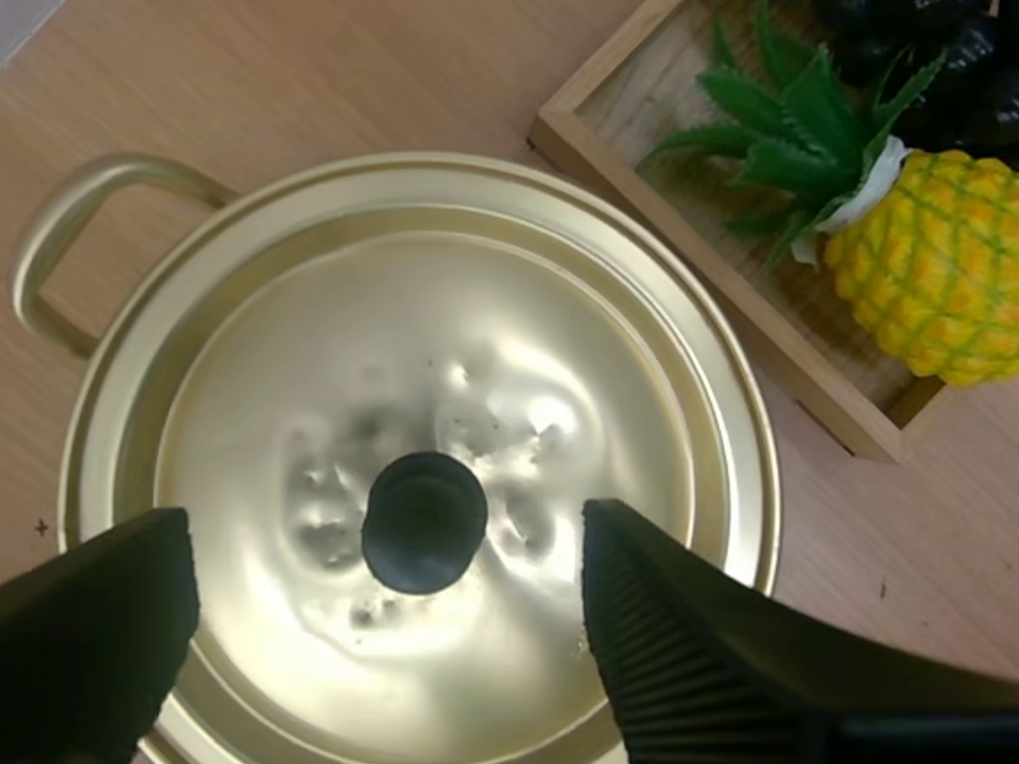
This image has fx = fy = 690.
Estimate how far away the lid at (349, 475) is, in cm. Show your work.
Actual size ~ 17.0 cm
Endpoints: (66, 475), (776, 475)
Size in the image = 776 - 66 = 710 px
Depth = focal length * actual size / size in the image = 690 * 17.0 / 710 = 16.5 cm
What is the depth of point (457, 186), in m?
0.162
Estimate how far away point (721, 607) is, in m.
0.075
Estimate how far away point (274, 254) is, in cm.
16.3
